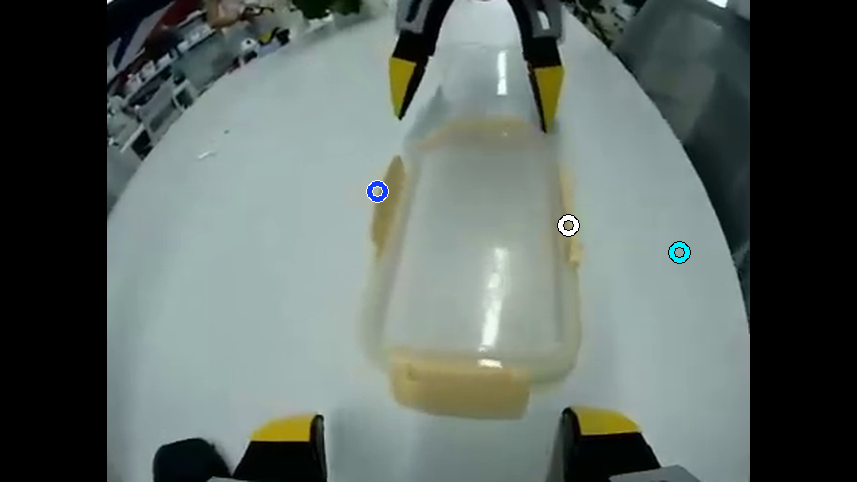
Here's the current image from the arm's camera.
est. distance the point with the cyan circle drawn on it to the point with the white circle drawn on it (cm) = 8.3
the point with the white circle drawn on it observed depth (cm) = 16.6
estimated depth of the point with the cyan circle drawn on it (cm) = 14.3
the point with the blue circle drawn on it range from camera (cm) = 21.4
